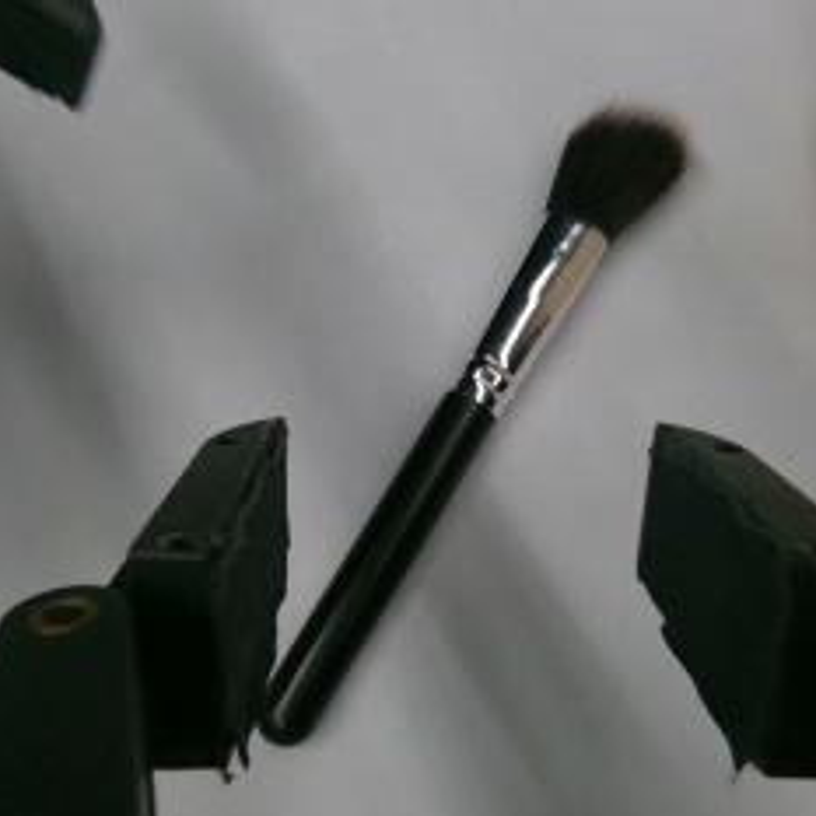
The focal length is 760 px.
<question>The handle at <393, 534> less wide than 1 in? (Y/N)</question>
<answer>Y</answer>
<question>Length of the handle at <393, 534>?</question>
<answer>3.0 in</answer>
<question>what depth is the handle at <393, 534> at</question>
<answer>5.8 in</answer>
